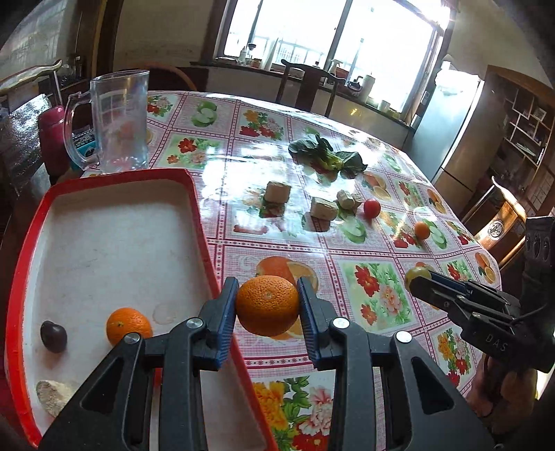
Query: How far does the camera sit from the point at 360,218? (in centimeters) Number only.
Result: 31.9
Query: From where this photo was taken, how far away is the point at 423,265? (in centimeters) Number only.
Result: 28.0
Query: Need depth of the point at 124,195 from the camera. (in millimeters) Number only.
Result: 221
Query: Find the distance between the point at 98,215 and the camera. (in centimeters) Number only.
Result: 19.3
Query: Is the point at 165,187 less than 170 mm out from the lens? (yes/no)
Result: No.
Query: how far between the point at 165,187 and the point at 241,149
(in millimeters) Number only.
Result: 172
